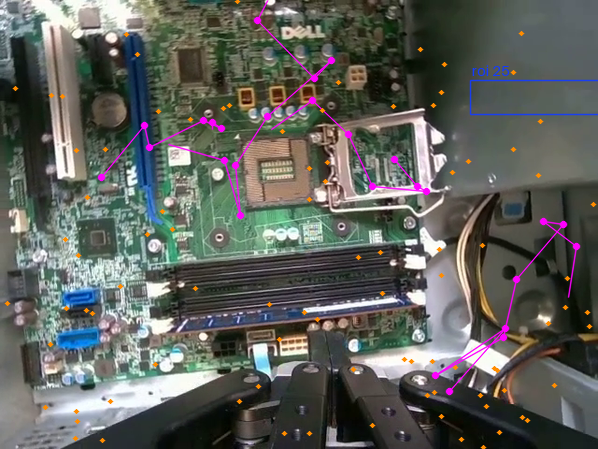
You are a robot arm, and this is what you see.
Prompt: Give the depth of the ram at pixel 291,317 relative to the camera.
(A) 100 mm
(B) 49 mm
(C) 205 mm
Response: C

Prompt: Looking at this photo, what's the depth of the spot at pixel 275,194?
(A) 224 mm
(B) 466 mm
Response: A

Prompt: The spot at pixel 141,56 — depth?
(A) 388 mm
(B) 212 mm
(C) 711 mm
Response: B

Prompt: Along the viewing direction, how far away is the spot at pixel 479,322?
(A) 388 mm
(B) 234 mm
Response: B

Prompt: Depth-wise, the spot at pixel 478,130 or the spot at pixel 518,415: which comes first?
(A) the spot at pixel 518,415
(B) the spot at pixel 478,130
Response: A

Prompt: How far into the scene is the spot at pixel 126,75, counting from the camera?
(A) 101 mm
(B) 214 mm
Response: B

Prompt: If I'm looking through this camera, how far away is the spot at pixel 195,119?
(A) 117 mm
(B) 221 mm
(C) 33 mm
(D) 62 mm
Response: B

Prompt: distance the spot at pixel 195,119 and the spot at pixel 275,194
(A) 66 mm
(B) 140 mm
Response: A

